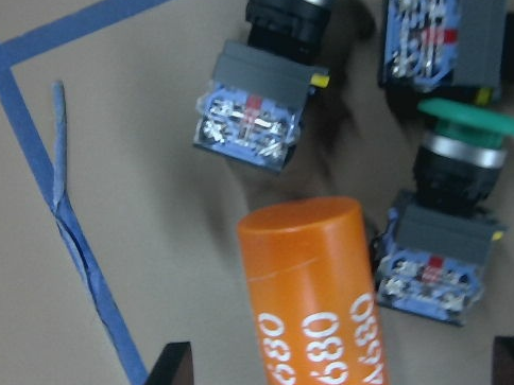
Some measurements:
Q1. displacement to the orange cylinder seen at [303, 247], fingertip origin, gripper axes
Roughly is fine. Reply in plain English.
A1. 11 mm left, 34 mm up and 3 mm forward to get there.

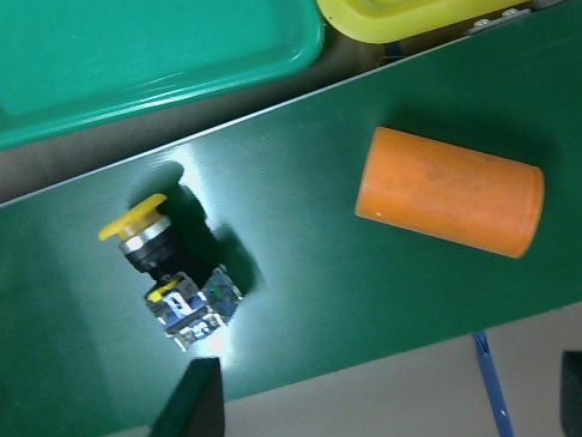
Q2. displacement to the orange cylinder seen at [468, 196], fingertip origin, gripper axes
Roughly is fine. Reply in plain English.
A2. 42 mm right, 34 mm up and 94 mm forward to get there.

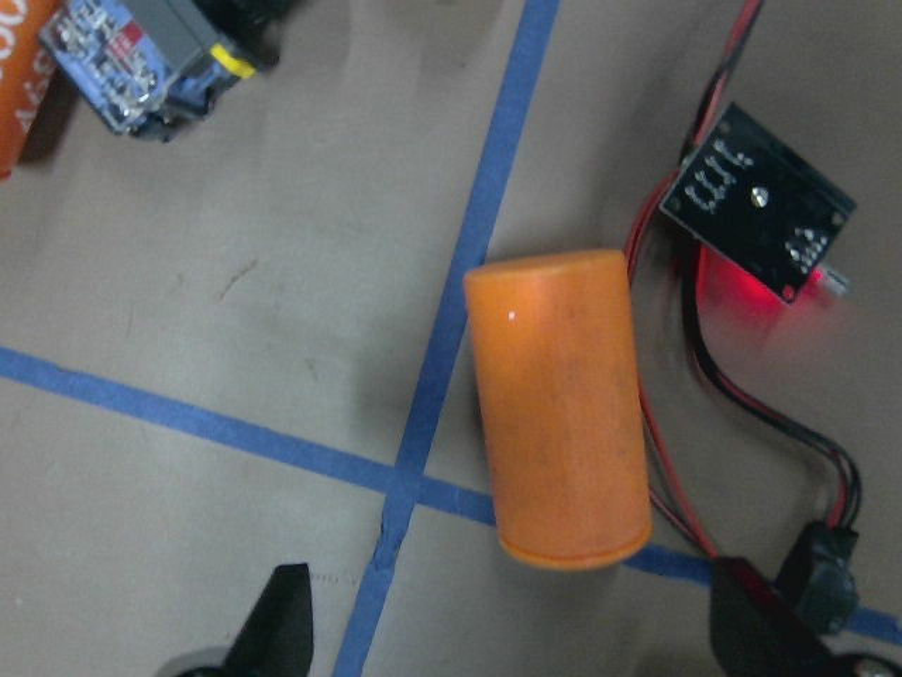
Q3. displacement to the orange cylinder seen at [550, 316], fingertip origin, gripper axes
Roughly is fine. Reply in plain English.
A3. 12 mm right, 62 mm up and 16 mm forward to get there.

